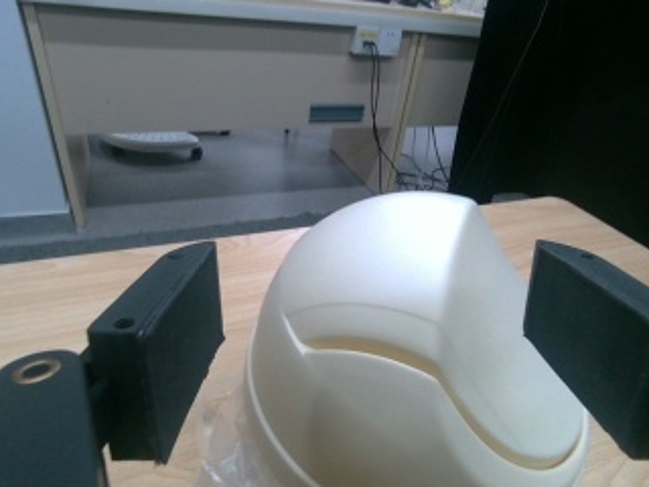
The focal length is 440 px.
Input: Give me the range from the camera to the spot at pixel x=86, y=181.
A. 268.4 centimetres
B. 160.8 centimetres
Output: B
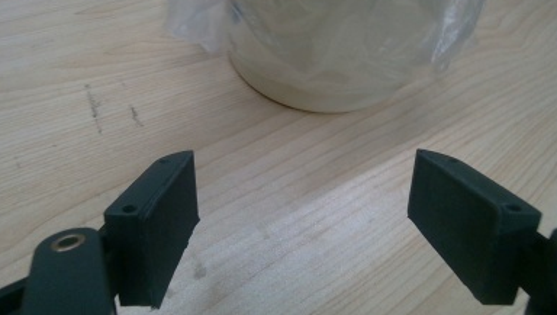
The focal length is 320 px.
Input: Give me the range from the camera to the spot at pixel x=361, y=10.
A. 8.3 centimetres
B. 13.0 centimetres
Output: B
